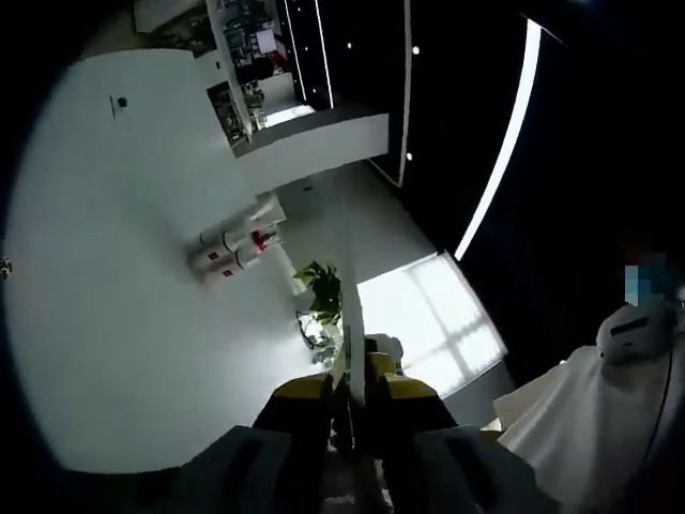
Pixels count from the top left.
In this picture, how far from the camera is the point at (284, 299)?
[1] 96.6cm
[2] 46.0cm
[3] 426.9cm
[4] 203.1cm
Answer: 1
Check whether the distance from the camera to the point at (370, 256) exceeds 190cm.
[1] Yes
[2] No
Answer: 1
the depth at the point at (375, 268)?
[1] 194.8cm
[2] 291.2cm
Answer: 2
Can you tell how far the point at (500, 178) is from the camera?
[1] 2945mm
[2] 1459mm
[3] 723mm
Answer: 2
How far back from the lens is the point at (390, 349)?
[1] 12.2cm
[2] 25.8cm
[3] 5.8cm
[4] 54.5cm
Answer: 2
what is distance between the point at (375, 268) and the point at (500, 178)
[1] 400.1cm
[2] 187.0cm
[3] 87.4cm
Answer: 2
